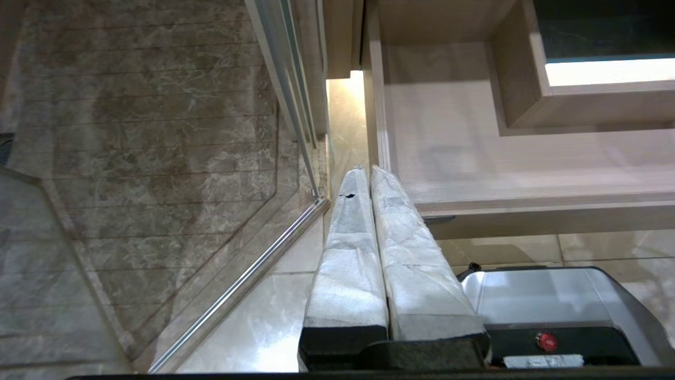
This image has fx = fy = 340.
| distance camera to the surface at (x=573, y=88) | 328 millimetres |
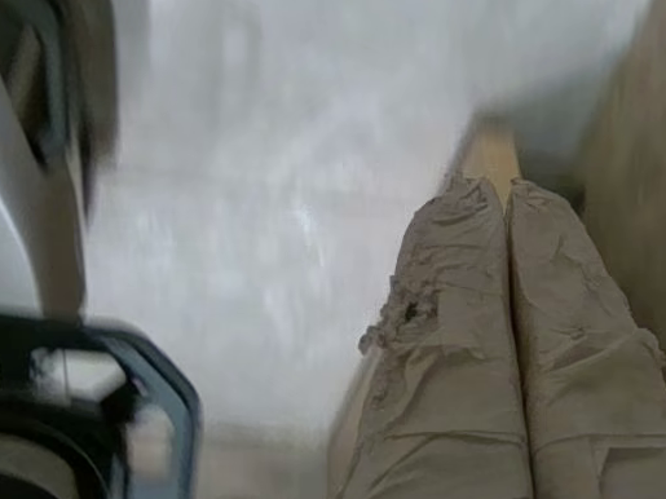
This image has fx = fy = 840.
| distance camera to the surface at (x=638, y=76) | 560 millimetres |
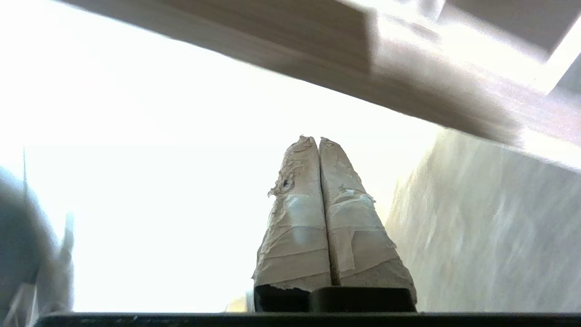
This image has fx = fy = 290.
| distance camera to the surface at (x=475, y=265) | 282 millimetres |
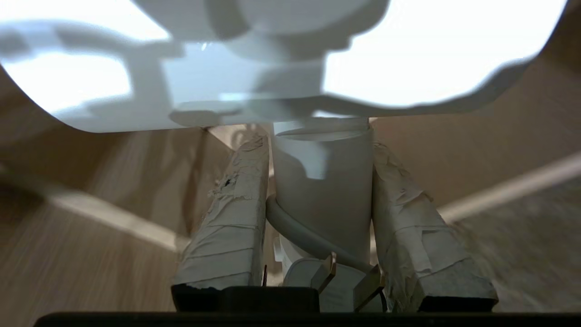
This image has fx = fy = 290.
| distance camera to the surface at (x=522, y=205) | 259 millimetres |
